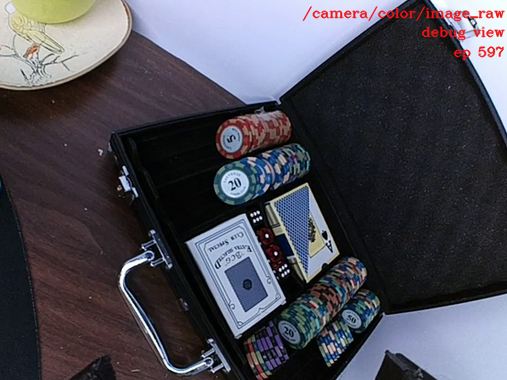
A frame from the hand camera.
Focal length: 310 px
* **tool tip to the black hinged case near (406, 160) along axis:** 21.9 cm
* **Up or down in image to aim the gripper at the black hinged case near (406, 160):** up
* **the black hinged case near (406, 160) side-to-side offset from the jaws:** right by 16.1 cm
